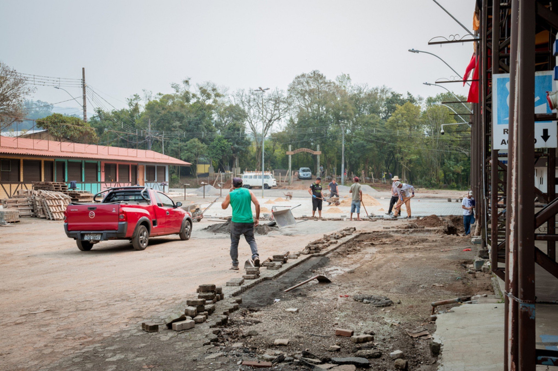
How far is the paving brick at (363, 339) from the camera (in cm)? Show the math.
Edge pixels: (350, 340), (374, 336)
Actual size ≈ 25.9 cm
Apparent size = √((374 - 350)² + (340 - 336)²) = 24 px
Focal length ≈ 470 px
Depth = focal length · actual size / apparent size = 470 · 25.9 / 24 = 507.2 cm
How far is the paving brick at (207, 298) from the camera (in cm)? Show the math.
Edge pixels: (197, 297), (215, 297)
Actual size ≈ 24.7 cm
Apparent size = 215 - 197 = 18 px
Depth = focal length · actual size / apparent size = 470 · 24.7 / 18 = 644.9 cm
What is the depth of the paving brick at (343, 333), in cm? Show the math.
Edge pixels: (334, 331), (353, 333)
Actual size ≈ 21.7 cm
Apparent size = √((353 - 334)² + (333 - 331)²) = 19 px
Depth = focal length · actual size / apparent size = 470 · 21.7 / 19 = 536.8 cm
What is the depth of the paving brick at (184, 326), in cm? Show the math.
Edge pixels: (172, 327), (194, 323)
Actual size ≈ 27.2 cm
Apparent size = √((194 - 172)² + (327 - 323)²) = 22 px
Depth = focal length · actual size / apparent size = 470 · 27.2 / 22 = 581.1 cm
